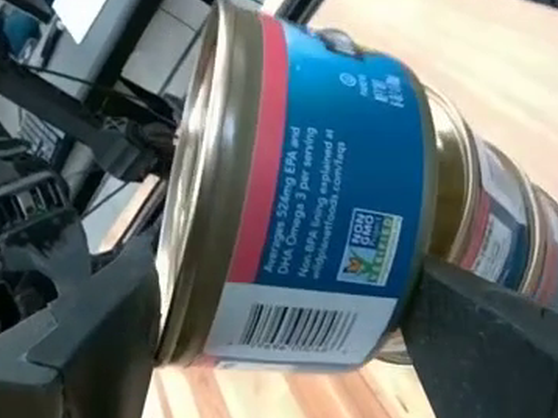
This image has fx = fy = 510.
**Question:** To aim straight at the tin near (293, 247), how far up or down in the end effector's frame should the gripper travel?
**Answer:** 14 mm up

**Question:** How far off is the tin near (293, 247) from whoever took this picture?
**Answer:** 88 mm

